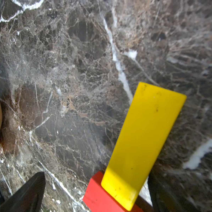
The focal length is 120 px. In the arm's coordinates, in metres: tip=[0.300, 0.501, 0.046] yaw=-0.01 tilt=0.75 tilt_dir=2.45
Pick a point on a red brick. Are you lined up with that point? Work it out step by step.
Red brick: pixel (96, 198)
Going straight down, the gripper lands at: (103, 170)
Offset right in the image ~ -0.009 m
Offset up in the image ~ -0.028 m
Image right, in the arm's axes = (cos(yaw), sin(yaw)) = (cos(-0.01), sin(-0.01)) = (1.000, -0.010)
Image up, in the arm's axes = (-sin(yaw), cos(yaw)) = (0.010, 1.000)
Move = offset right * image right + offset up * image up = -0.009 * (1.000, -0.010) + (-0.028) * (0.010, 1.000) = (-0.009, -0.028) m
Goal = tip + move = (0.300, 0.501) + (-0.009, -0.028) = (0.291, 0.473) m
Distance to move = sqrt((-0.009)**2 + (-0.028)**2) = 0.029 m
Lined up (within 0.02 m)? 0.029 >= 0.02, so no
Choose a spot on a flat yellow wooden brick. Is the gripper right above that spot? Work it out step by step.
Flat yellow wooden brick: pixel (146, 139)
Going straight down, the gripper lands at: (103, 170)
Offset right in the image ~ 0.035 m
Offset up in the image ~ 0.030 m
Image right, in the arm's axes = (cos(yaw), sin(yaw)) = (cos(-0.01), sin(-0.01)) = (1.000, -0.010)
Image up, in the arm's axes = (-sin(yaw), cos(yaw)) = (0.010, 1.000)
Move = offset right * image right + offset up * image up = 0.035 * (1.000, -0.010) + 0.030 * (0.010, 1.000) = (0.035, 0.030) m
Goal = tip + move = (0.300, 0.501) + (0.035, 0.030) = (0.335, 0.531) m
Distance to move = sqrt(0.035**2 + 0.030**2) = 0.046 m
Lined up (within 0.02 m)? 0.046 >= 0.02, so no
